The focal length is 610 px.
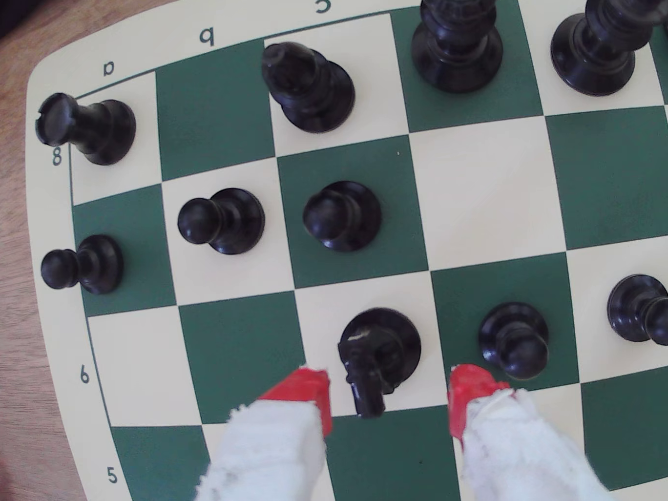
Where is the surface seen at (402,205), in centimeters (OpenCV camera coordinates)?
(1.8, -1.2, 16.0)

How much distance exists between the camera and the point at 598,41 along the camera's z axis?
0.130 m

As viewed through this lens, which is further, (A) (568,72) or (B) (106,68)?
(B) (106,68)

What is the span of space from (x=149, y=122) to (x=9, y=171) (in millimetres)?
67

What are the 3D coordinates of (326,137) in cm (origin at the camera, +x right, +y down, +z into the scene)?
(-0.2, -3.1, 16.3)

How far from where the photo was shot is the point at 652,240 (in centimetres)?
14.7

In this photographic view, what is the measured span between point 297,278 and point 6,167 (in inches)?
4.87

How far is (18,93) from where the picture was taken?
0.614 ft

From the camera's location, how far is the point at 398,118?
6.27 inches

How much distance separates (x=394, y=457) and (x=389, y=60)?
11.2 centimetres

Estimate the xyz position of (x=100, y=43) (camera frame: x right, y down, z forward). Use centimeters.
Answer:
(-8.2, -7.1, 17.8)

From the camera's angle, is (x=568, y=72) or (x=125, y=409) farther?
(x=125, y=409)

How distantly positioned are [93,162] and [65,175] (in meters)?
0.017

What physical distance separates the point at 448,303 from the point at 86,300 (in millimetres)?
115

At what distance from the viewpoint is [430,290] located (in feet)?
0.522

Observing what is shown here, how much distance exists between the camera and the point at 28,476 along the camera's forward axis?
19.3cm

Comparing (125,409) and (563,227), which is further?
(125,409)

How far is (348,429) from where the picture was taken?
0.165m

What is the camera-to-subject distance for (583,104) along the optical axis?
0.149 meters

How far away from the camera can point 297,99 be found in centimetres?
13.9

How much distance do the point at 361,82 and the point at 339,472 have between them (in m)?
0.112
